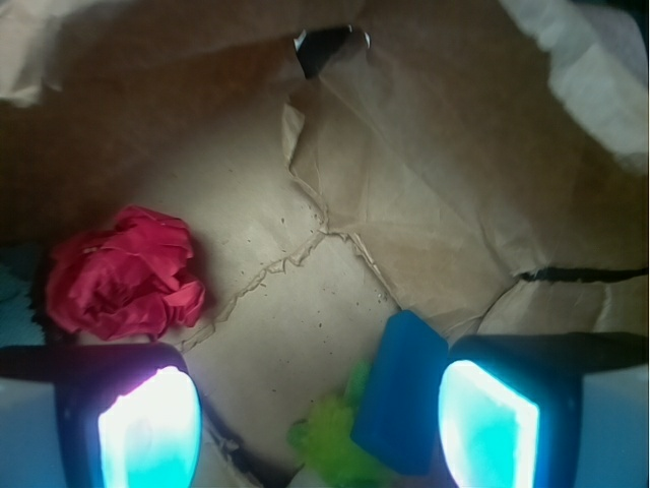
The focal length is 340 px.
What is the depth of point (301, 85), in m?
0.192
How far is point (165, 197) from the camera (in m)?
0.181
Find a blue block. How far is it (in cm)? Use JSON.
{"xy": [401, 407], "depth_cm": 13.6}
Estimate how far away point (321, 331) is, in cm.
17.4
